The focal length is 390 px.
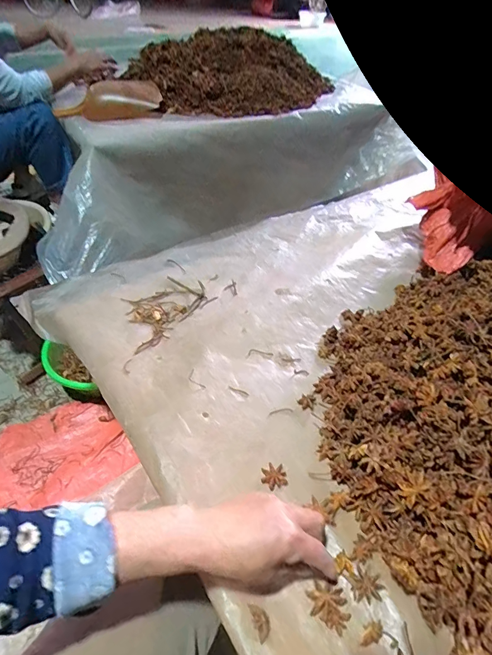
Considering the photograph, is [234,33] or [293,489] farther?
[234,33]

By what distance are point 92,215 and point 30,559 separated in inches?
35.88

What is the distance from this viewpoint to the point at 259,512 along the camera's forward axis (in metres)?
0.331

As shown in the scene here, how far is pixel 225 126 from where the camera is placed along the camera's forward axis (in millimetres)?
1205

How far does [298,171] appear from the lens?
1399mm

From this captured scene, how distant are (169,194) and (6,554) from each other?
3.526 feet

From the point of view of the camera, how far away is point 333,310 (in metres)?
0.670

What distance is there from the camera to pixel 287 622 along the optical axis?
0.351m

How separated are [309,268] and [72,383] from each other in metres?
0.637

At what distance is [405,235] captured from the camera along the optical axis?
84.8cm

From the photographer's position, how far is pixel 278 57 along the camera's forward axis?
53.83 inches

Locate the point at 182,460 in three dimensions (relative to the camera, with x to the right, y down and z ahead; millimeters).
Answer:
(-74, 156, 451)

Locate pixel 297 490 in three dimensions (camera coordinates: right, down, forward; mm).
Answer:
(58, 187, 442)

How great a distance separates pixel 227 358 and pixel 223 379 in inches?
1.63

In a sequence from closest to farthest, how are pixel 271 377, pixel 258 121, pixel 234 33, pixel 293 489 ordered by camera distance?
pixel 293 489
pixel 271 377
pixel 258 121
pixel 234 33

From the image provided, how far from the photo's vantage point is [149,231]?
45.08 inches

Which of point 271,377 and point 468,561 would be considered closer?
point 468,561

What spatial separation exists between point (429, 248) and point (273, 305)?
32.6 cm

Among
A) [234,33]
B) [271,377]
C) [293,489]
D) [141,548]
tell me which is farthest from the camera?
[234,33]

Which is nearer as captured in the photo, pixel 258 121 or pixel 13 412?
pixel 13 412

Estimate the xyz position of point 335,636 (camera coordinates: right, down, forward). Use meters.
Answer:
(0.080, 0.276, 0.345)

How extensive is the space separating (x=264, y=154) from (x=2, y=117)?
87.7 centimetres

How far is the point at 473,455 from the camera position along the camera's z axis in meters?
0.386
